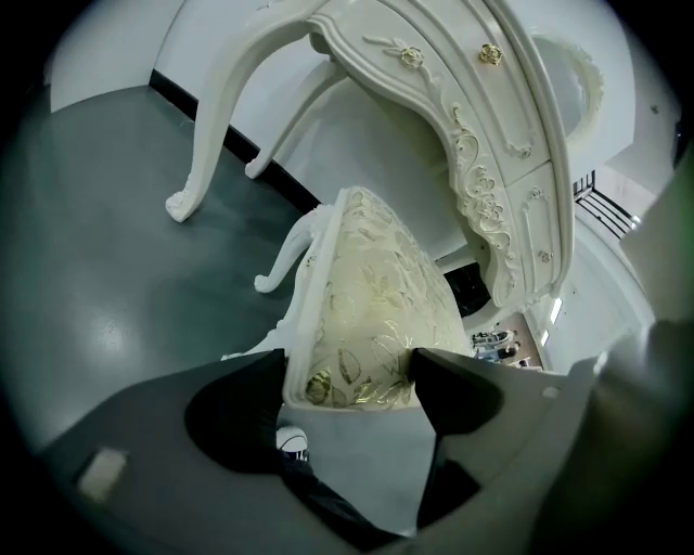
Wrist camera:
how far between the spot at pixel <228, 345> and the spot at pixel <243, 295>
A) 148 mm B) 289 mm C) 39 mm D) 75 mm
Answer: A
depth of the spot at pixel <498, 243>
A) 1282 mm B) 762 mm C) 269 mm D) 453 mm
Answer: C
Quick one: the spot at pixel <475, 214> or the spot at pixel <228, 345>, which is farther out from the camera?
A) the spot at pixel <228, 345> B) the spot at pixel <475, 214>
Answer: A
The spot at pixel <243, 295> or the spot at pixel <332, 154>, farther from camera?
A) the spot at pixel <243, 295> B) the spot at pixel <332, 154>
Answer: B
